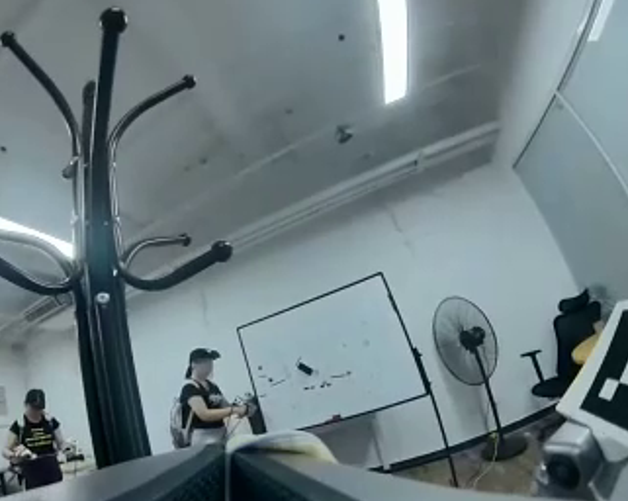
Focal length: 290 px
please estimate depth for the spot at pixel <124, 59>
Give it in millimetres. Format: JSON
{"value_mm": 1918}

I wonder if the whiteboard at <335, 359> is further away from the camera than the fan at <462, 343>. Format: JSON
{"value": false}

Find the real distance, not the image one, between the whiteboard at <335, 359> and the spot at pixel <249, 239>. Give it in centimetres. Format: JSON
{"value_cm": 164.5}

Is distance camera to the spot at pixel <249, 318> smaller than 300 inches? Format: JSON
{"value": true}

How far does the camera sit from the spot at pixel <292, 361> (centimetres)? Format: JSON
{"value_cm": 211.7}

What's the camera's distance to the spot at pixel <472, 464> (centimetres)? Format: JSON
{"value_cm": 211.2}

